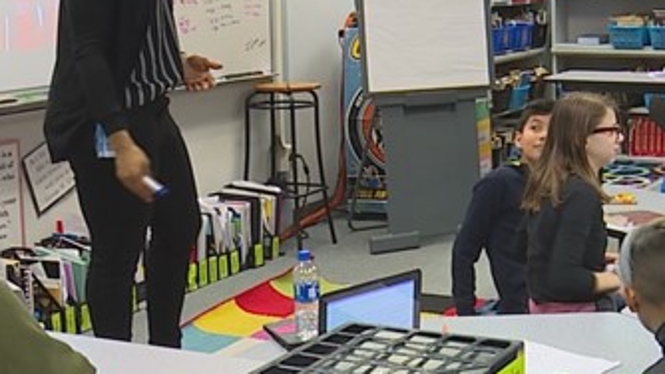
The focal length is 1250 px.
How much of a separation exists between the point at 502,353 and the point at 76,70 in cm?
158

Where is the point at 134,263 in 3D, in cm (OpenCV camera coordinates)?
(-45, 17, 291)

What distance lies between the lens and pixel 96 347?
2.00 metres

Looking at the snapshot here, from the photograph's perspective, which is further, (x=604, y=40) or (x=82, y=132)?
(x=604, y=40)

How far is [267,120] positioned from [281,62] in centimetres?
29

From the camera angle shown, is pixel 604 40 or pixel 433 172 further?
pixel 604 40

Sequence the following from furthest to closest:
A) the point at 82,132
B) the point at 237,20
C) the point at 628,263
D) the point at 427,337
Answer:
the point at 237,20
the point at 82,132
the point at 628,263
the point at 427,337

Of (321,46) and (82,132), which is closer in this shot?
(82,132)

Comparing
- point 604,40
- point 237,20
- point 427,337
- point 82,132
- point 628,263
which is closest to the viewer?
point 427,337

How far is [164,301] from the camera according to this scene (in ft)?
9.93

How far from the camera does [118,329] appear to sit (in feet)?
9.61

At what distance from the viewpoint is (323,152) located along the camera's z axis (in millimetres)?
6628

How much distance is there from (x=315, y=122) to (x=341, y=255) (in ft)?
2.89

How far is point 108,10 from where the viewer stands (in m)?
2.84

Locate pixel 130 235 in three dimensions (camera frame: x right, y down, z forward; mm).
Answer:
(-452, 109, 2892)

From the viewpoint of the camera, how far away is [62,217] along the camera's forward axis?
4.97 metres

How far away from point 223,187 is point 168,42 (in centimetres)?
294

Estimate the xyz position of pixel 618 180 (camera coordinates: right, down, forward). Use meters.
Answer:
(1.56, -0.04, 6.74)

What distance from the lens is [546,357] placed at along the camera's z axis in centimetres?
232

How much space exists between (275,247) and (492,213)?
2.39m

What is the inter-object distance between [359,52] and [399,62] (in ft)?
0.86

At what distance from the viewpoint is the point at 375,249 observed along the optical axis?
5756 millimetres

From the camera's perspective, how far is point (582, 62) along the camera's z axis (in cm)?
871
